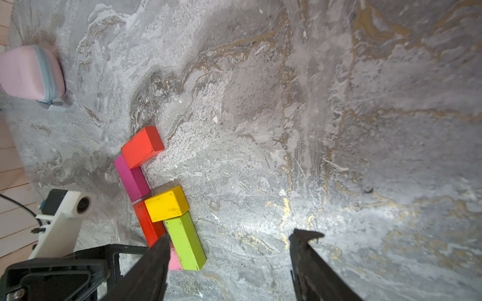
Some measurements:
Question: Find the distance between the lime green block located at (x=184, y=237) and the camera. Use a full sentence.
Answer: Relative to the camera, the lime green block located at (x=184, y=237) sits at a depth of 19.5 cm.

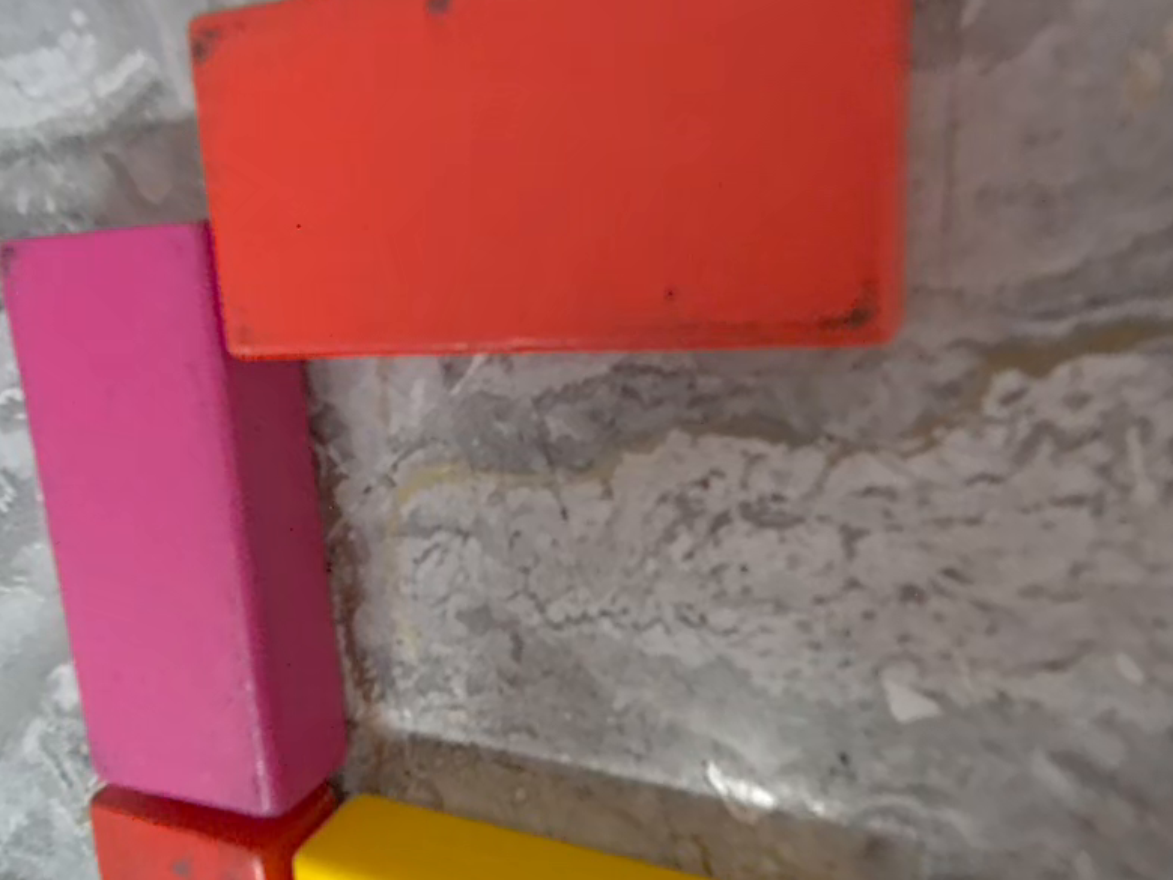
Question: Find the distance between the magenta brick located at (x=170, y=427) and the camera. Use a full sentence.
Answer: Relative to the camera, the magenta brick located at (x=170, y=427) sits at a depth of 10.3 cm.

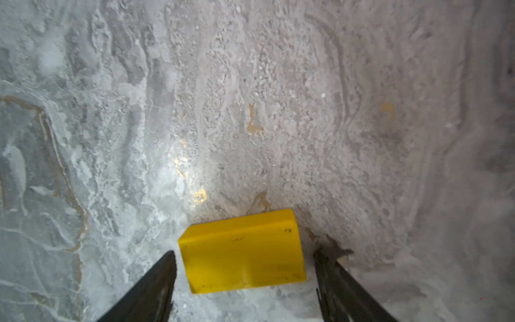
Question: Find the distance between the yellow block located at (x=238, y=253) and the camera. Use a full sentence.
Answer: Relative to the camera, the yellow block located at (x=238, y=253) sits at a depth of 8.5 cm.

